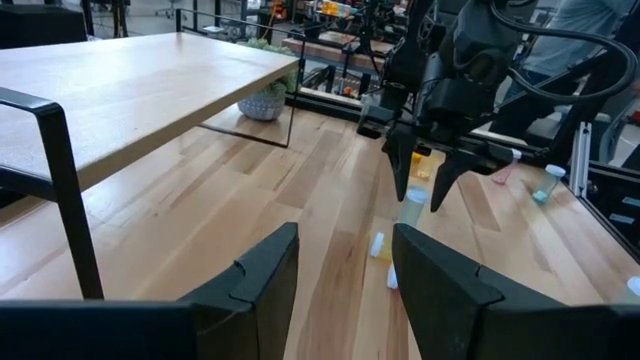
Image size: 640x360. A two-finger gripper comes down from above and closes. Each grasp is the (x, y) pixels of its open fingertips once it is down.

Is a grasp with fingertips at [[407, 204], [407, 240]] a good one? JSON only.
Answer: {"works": true}

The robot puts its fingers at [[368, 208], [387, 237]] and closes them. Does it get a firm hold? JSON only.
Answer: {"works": false, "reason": "misses"}

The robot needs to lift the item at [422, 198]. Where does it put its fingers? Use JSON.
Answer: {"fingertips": [[382, 203], [435, 241]]}

